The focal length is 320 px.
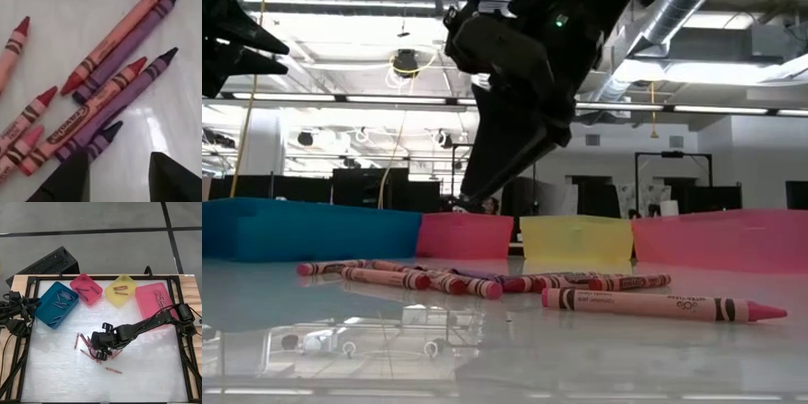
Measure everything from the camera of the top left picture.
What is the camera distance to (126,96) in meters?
0.175

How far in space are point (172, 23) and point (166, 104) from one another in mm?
50

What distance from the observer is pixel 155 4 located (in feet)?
0.627

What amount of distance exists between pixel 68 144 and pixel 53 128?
0.013 meters

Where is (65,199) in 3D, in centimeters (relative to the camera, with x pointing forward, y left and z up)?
(6.8, 0.8, -2.1)

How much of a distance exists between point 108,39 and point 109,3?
2.6 centimetres

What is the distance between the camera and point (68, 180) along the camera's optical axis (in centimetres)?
7.9

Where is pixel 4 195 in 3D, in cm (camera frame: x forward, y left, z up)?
(16.3, 5.0, -4.9)

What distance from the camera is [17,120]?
0.552ft

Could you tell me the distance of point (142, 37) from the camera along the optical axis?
0.610 ft

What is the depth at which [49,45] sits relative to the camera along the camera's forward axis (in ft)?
0.606

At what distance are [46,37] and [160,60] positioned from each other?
2.62 inches

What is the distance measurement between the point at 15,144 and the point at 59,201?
10.5 cm

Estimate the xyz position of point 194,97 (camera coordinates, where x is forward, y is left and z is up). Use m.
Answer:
(0.178, -0.051, 0.001)

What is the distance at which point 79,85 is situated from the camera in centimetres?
17.8

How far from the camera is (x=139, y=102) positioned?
18.0 cm

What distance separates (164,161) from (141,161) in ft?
0.255

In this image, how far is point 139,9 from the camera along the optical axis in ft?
0.616
